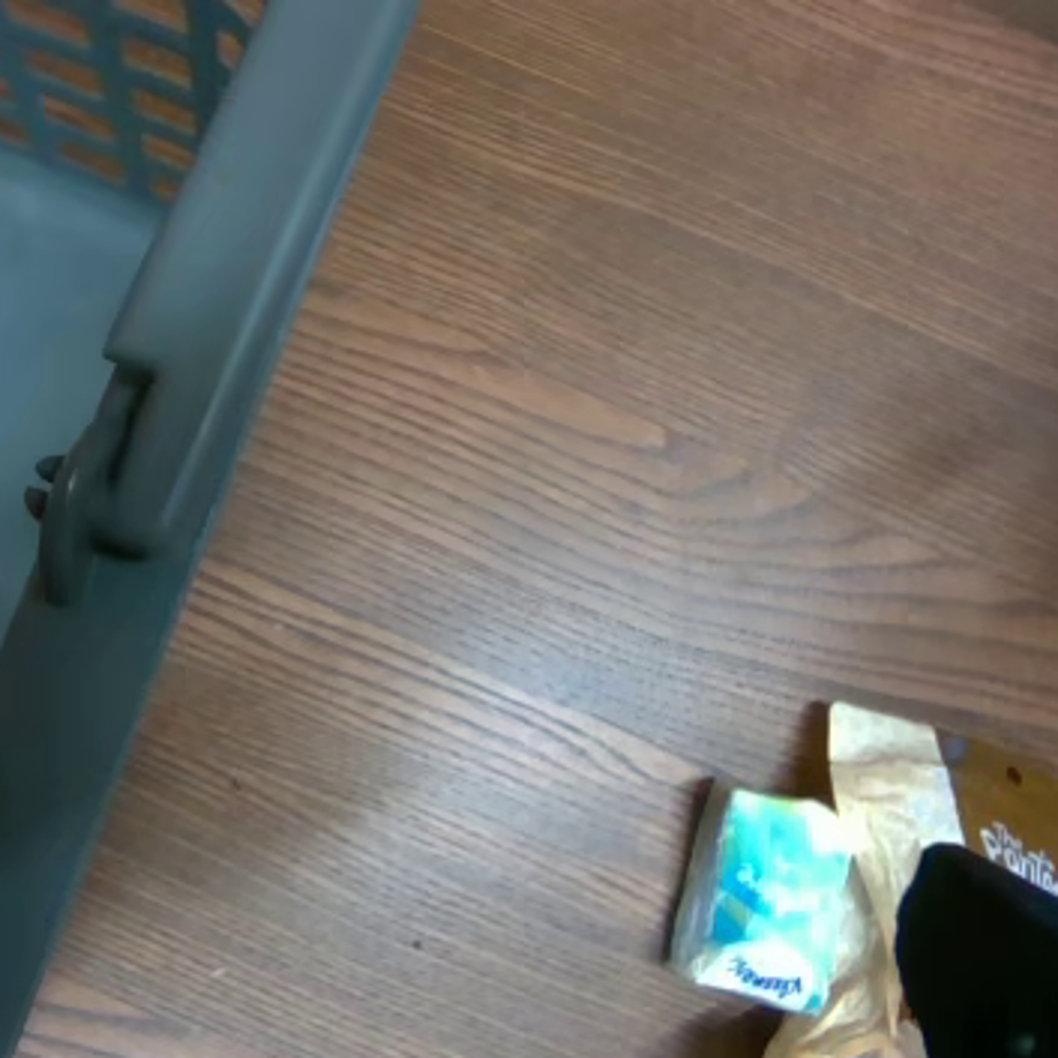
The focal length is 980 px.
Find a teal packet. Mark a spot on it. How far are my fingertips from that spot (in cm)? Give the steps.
Where the fingertips would meet: pixel (423, 887), depth ≈ 9.5 cm
Teal packet: pixel (759, 918), depth ≈ 34.9 cm
Forward = object depth - fingertip depth = 34.9 - 9.5 = 25.4 cm
Right of the fingertips ≈ 11.9 cm
Down from the fingertips ≈ 10.2 cm
Straight-line distance = √(forward² + right² + down²) = √(25.4² + 11.9² + 10.2²) = 29.8 cm
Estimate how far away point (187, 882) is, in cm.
36.0
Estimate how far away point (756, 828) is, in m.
0.357
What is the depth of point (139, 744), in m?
0.363
